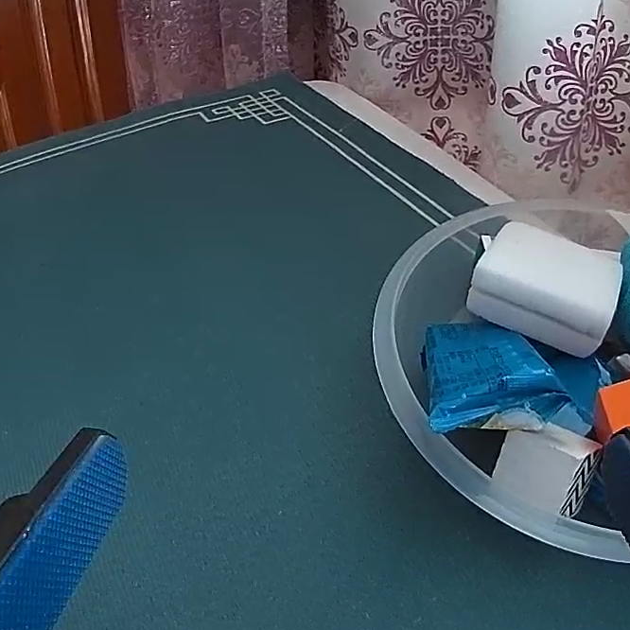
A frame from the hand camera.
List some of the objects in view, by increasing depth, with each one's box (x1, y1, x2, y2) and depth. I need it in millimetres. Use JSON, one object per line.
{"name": "small white box", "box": [492, 426, 603, 516], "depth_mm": 187}
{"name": "blue snack packet", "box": [423, 323, 575, 433], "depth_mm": 200}

